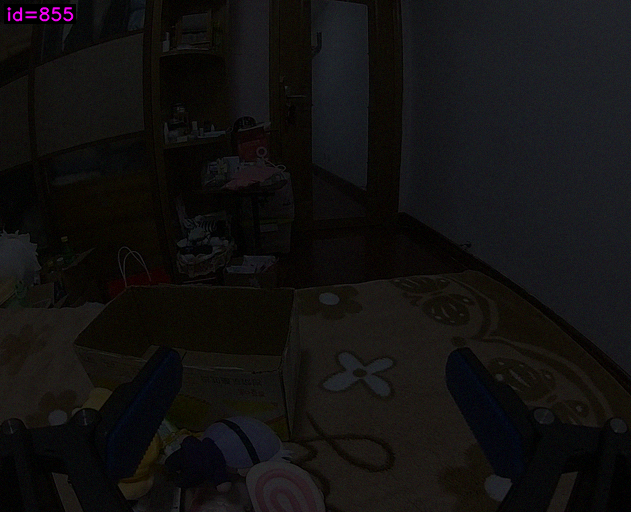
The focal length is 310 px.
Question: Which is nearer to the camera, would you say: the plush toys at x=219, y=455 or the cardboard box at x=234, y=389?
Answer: plush toys

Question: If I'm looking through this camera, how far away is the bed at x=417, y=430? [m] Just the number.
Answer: 0.290

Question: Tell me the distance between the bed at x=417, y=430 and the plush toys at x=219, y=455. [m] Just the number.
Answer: 0.207

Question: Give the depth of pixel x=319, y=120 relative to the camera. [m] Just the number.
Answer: 1.961

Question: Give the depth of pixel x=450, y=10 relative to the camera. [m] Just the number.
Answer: 1.283

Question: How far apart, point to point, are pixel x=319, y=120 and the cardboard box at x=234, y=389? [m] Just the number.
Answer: 1.991

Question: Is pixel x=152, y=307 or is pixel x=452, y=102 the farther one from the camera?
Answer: pixel x=452, y=102

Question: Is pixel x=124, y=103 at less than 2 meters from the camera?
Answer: yes

